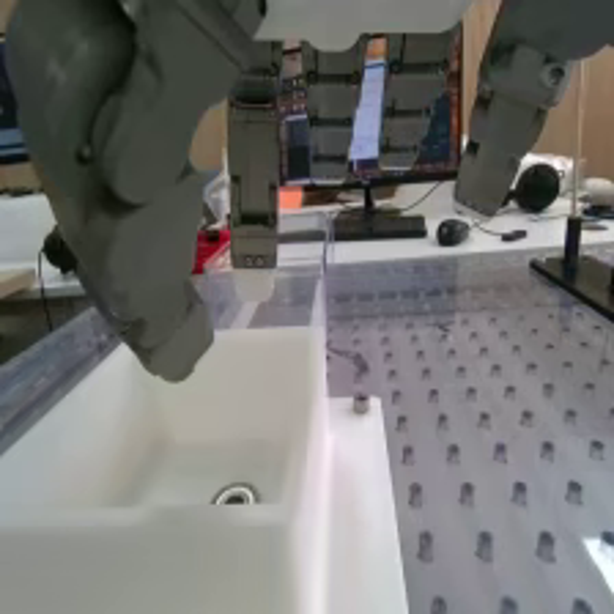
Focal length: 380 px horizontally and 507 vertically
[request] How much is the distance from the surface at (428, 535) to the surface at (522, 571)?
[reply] 3.7 cm
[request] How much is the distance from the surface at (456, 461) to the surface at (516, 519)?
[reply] 3.7 cm
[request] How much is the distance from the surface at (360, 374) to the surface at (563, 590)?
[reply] 15.9 cm
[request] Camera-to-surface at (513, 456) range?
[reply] 20.2 cm
